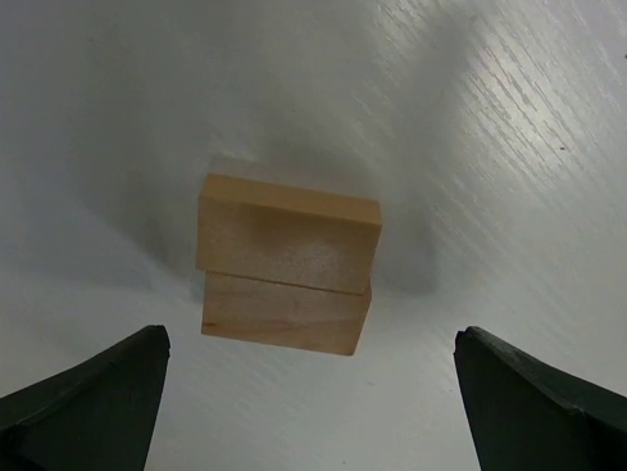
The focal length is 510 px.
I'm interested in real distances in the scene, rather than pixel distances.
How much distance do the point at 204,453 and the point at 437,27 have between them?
18.6 cm

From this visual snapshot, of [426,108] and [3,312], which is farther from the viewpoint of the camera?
[3,312]

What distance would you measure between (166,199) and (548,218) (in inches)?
4.44

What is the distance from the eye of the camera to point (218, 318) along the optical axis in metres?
0.156

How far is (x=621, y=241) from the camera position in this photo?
15.2 cm

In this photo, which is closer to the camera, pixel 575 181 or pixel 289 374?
pixel 575 181

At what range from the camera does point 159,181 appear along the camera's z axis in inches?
5.72

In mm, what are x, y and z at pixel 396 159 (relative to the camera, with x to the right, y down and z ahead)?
(23, -21, 140)

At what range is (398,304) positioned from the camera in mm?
167

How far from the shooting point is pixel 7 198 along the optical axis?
149mm

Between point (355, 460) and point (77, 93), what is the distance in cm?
17.5

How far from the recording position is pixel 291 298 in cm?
15.1

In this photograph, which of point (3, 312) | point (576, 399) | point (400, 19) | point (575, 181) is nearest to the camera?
point (576, 399)

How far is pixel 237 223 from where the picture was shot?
0.138 meters

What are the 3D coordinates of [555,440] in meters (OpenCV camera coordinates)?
(0.042, 0.035, 0.084)

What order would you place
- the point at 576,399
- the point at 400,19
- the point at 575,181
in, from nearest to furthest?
the point at 576,399 < the point at 400,19 < the point at 575,181

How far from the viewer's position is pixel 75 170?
0.474 ft

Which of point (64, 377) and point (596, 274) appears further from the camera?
point (596, 274)

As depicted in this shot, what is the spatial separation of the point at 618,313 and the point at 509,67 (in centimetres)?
9.6

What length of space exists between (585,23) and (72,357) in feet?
0.628

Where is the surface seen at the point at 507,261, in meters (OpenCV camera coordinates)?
(0.061, 0.008, 0.157)

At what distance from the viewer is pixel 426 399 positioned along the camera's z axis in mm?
191

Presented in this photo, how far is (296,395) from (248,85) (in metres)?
0.117
